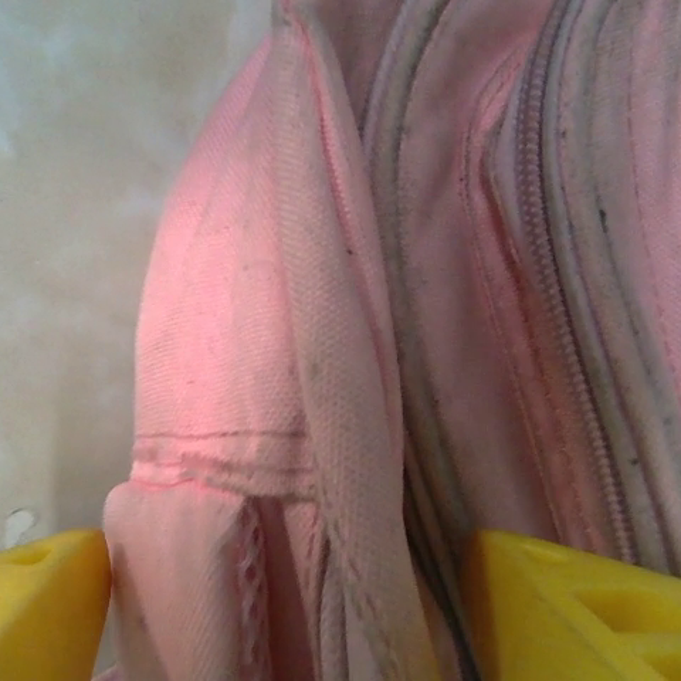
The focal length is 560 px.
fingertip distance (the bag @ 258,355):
3.6 centimetres.
